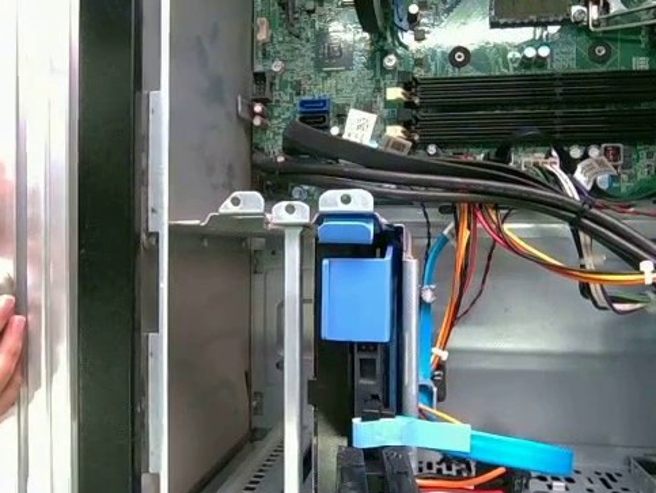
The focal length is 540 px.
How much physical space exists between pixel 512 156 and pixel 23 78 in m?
0.325

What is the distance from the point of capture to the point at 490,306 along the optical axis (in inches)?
12.35

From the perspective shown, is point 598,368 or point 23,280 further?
point 23,280

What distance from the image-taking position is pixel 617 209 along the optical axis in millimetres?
268

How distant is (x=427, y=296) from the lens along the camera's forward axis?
9.55 inches

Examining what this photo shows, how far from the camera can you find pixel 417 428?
157 mm

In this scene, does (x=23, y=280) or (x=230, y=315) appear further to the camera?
(x=23, y=280)

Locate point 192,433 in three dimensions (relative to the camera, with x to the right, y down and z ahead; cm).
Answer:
(-5.9, 8.2, 23.5)

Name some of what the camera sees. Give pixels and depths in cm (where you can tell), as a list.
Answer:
- blue flat cable [477, 443]
- disk [355, 399]: 17.2 cm

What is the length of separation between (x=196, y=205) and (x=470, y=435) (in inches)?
6.19

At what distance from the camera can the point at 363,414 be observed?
16.7cm

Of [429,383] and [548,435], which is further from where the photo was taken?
[548,435]

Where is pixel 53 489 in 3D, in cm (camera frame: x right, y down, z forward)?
(-18.7, 16.6, 36.4)

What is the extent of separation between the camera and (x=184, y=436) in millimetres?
227

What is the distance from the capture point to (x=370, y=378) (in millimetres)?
173

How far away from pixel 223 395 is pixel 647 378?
23.6 cm

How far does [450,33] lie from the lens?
303 millimetres

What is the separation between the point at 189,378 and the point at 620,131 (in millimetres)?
252
